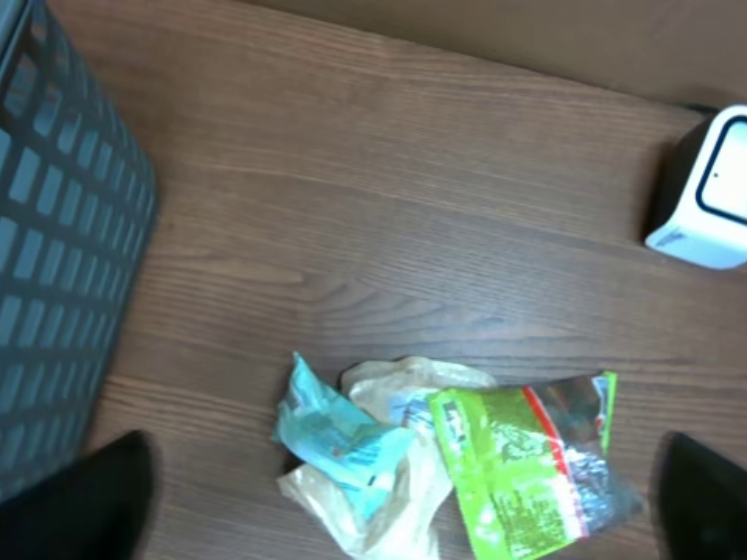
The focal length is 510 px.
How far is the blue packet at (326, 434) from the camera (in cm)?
38.6
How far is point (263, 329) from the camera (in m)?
0.452
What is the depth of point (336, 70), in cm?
49.6
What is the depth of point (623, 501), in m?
0.394
